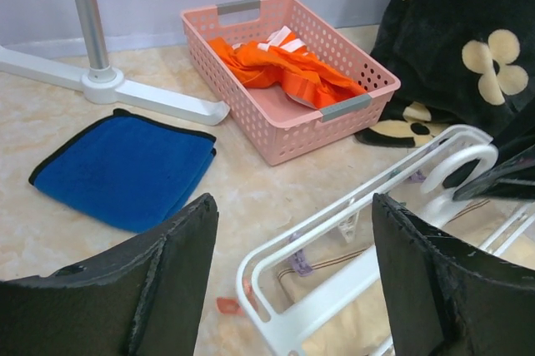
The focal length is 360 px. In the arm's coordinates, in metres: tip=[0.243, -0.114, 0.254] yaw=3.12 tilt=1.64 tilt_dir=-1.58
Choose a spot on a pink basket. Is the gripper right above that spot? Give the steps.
Pink basket: pixel (289, 129)
Spot straight below the gripper: (270, 330)
Error right in the picture ≈ 0.012 m
Error up in the picture ≈ 0.225 m
Picture right, in the arm's axes = (cos(yaw), sin(yaw)) = (cos(3.12), sin(3.12)) = (-1.000, 0.022)
Picture up, in the arm's axes = (-sin(yaw), cos(yaw)) = (-0.022, -1.000)
Move = error right · picture right + error up · picture up = 0.012 · (-1.000, 0.022) + 0.225 · (-0.022, -1.000) = (-0.017, -0.225) m
New position = tip + move = (0.243, -0.114) + (-0.017, -0.225) = (0.226, -0.339) m
Distance to move = √((-0.017)² + (-0.225)²) = 0.226 m
Lined up (within 0.02 m)? 0.226 ≥ 0.02, so no
